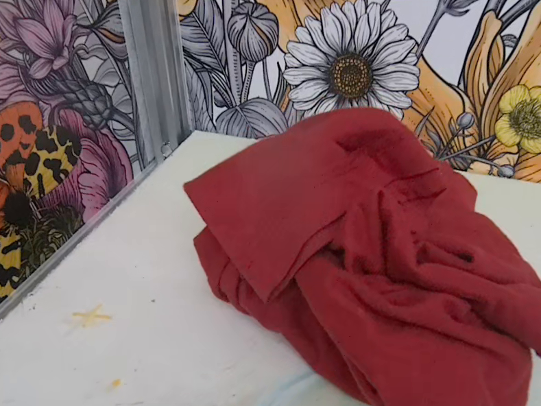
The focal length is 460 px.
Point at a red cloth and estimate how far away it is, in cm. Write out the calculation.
Location: (345, 245)
Opposite edges: (237, 155), (530, 376)
Size in pixels = √((530 - 237)² + (376 - 155)²) = 367 px
True size ≈ 16.8 cm
Distance from the camera = focal length × true size / size in pixels = 460 × 16.8 / 367 = 21.1 cm
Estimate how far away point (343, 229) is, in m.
0.205
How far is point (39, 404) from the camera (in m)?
0.232
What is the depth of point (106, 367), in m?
0.250
